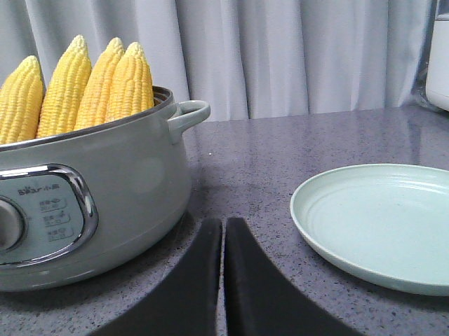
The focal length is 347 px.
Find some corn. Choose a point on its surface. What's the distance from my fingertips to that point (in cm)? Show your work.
Where the fingertips would meet: at (224, 244), depth ≈ 12.0 cm
Corn: at (67, 86), depth ≈ 39.8 cm
Ahead = object depth − fingertip depth = 39.8 − 12.0 = 27.8 cm
Right of the fingertips ≈ -17.8 cm
Down from the fingertips ≈ -11.1 cm
Distance = √(ahead² + right² + down²) = √(27.8² + (-17.8)² + (-11.1)²) = 34.8 cm
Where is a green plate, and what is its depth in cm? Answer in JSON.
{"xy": [378, 224], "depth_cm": 32.7}
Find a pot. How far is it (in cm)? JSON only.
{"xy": [134, 190], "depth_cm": 28.3}
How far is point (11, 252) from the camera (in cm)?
24.5
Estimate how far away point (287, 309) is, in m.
0.067
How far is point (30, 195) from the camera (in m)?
0.240
